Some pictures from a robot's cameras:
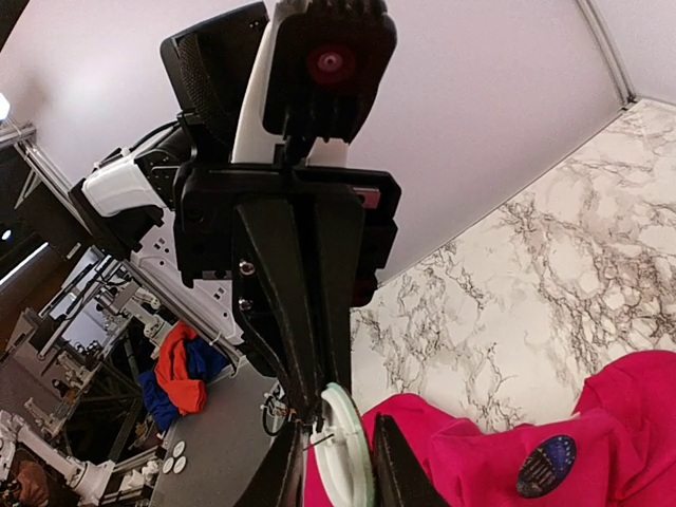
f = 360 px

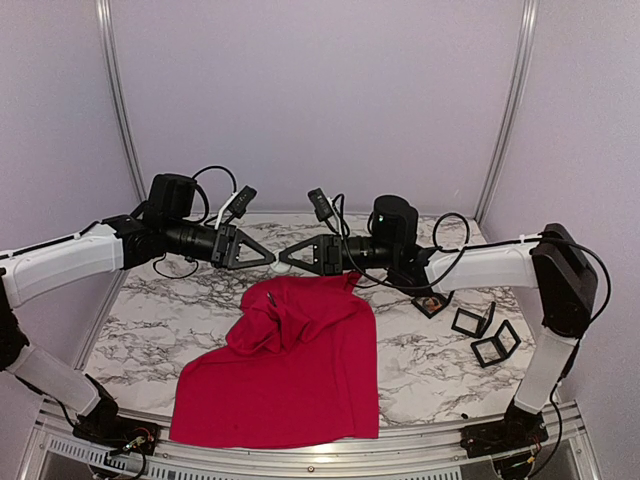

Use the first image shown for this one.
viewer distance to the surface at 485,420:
315 mm
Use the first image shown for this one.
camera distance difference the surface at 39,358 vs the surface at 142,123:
1858 mm
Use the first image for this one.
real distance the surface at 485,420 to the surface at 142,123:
702 mm
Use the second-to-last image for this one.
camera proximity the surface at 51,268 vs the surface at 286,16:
The surface at 286,16
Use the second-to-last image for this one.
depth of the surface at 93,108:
568 mm
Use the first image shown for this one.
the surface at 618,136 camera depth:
441 mm
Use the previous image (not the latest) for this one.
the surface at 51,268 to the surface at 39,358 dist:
1616 mm
